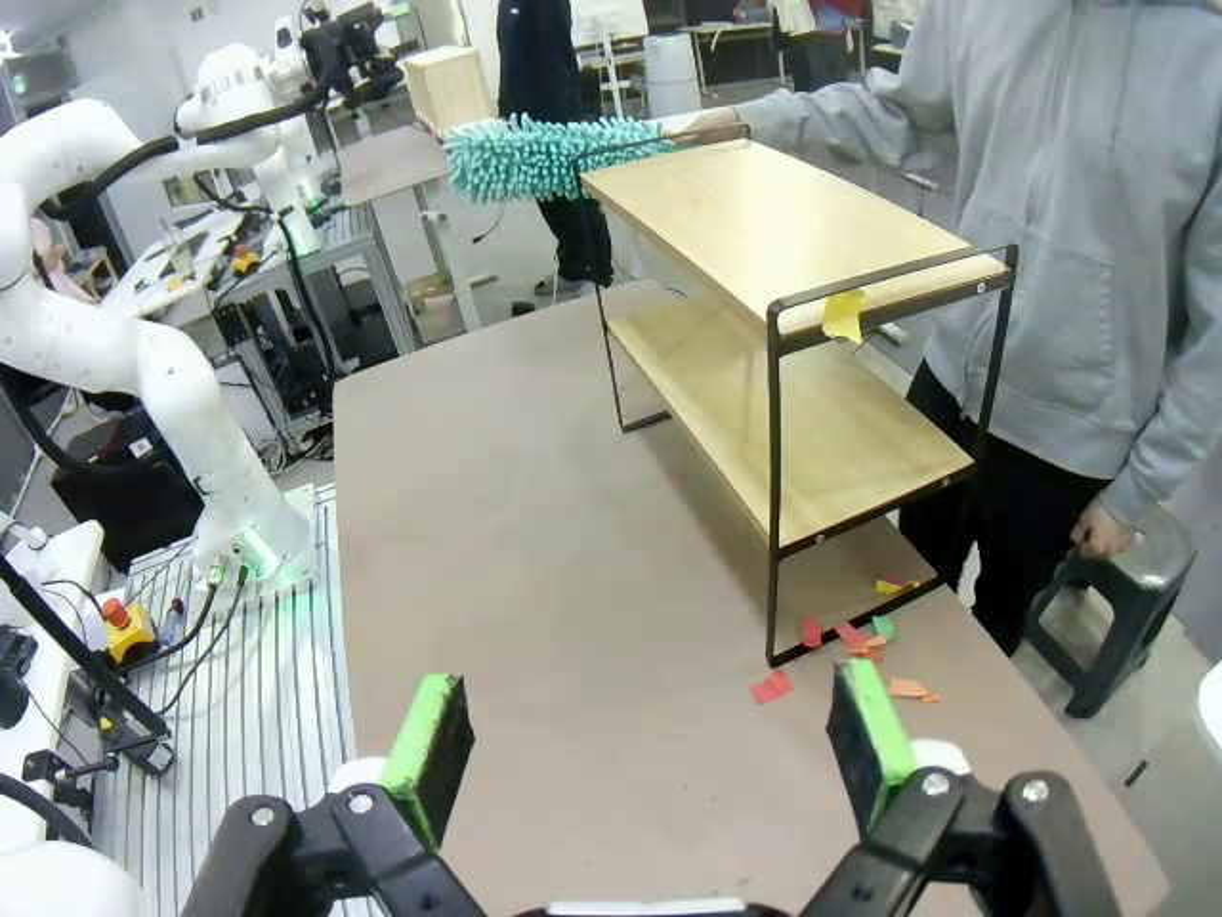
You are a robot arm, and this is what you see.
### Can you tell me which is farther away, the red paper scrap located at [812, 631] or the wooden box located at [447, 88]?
the wooden box

